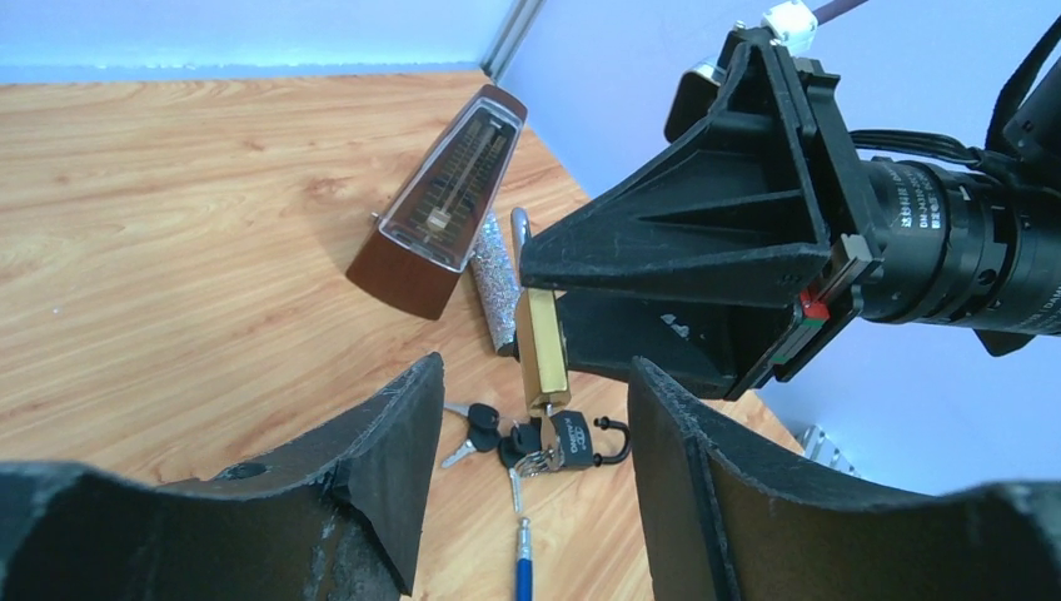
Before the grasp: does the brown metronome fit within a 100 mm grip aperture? yes
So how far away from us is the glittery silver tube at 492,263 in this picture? 538 mm
